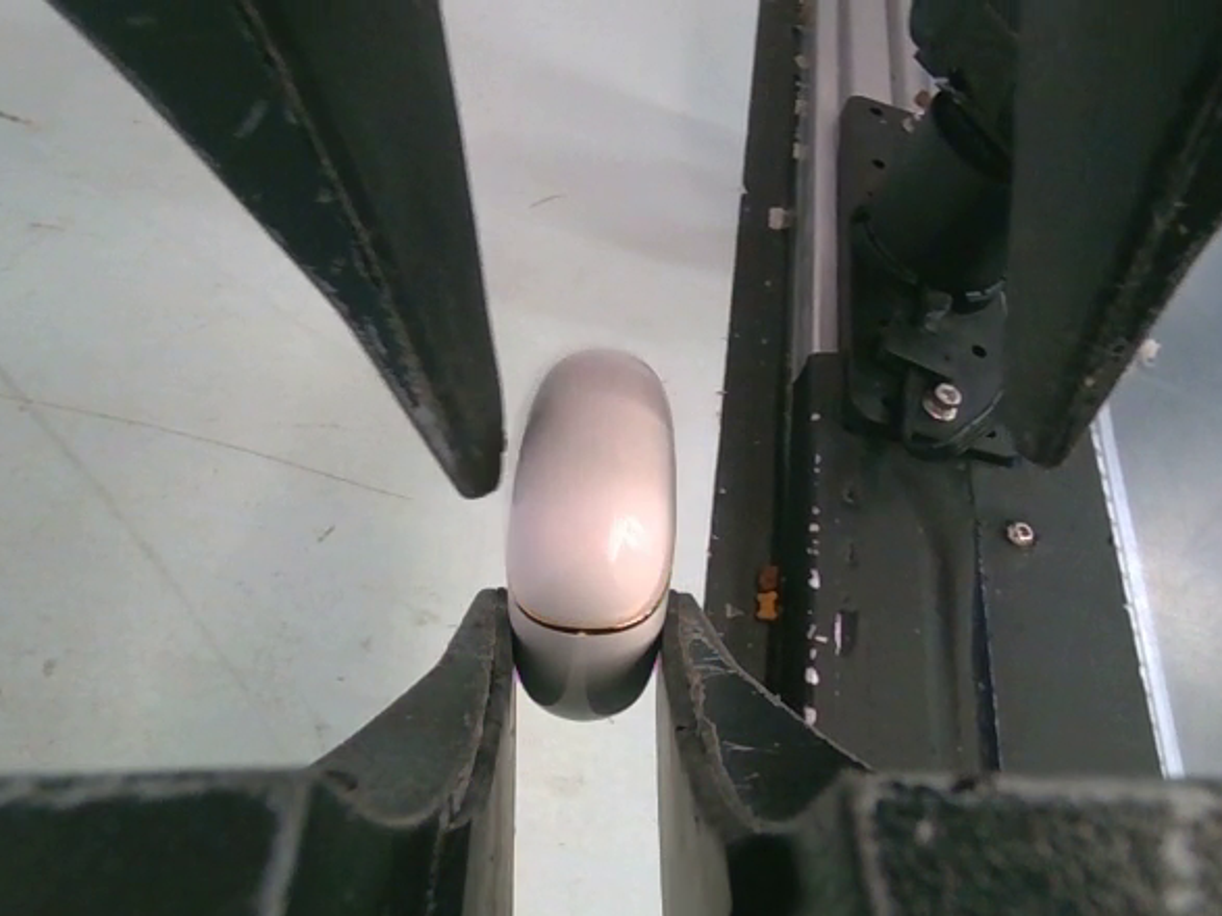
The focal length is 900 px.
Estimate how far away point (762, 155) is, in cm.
41.9
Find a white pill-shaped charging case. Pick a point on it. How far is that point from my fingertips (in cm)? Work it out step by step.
Where the fingertips would meet: at (599, 608), depth ≈ 14.9 cm
White pill-shaped charging case: at (592, 494), depth ≈ 12.0 cm
Forward = object depth - fingertip depth = 12.0 - 14.9 = -2.9 cm
Right of the fingertips ≈ 0.0 cm
Down from the fingertips ≈ -1.9 cm
Distance = sqrt(forward^2 + right^2 + down^2) = sqrt((-2.9)^2 + 0.0^2 + (-1.9)^2) = 3.5 cm
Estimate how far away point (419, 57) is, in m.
0.104
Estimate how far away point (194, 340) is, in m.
0.281
